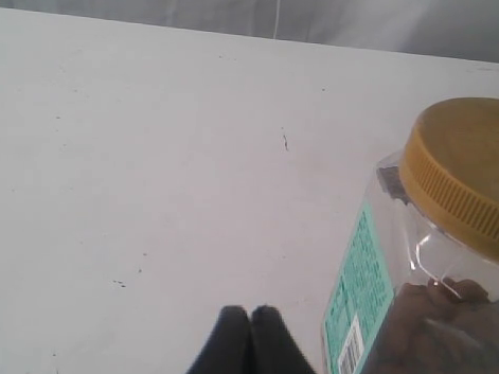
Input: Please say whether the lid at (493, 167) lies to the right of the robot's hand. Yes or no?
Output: Yes
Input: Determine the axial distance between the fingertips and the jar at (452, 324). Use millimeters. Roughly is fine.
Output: Around 60mm to go.
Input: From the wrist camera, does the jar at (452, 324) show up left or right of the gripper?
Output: Right, no doubt.
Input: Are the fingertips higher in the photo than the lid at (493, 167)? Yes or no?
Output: No.
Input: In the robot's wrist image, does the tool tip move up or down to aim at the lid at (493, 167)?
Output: Go up to aim at the lid at (493, 167).
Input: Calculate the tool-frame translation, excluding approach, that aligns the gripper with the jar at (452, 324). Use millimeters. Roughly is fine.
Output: Move the gripper 73mm to the right and 34mm down.
